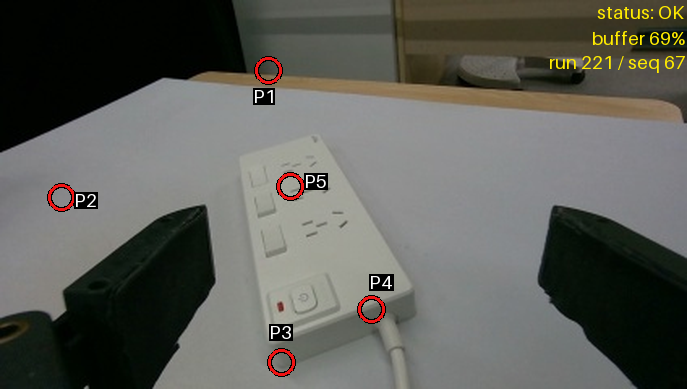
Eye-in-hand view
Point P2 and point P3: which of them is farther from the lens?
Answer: Looks like point P2.
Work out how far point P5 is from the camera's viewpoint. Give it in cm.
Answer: 29.3 centimetres or so.
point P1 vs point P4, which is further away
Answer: point P1
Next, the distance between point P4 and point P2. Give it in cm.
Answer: About 38.5 centimetres apart.
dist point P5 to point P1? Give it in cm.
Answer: approx 176.7 centimetres
